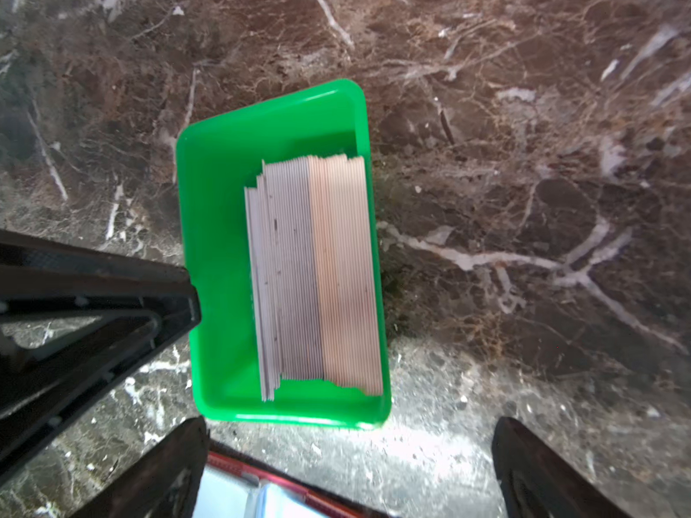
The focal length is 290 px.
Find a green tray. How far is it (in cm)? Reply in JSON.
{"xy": [314, 122], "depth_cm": 13.1}
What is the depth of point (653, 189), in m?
0.120
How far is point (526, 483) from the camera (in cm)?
7.5
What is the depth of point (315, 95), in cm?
12.0
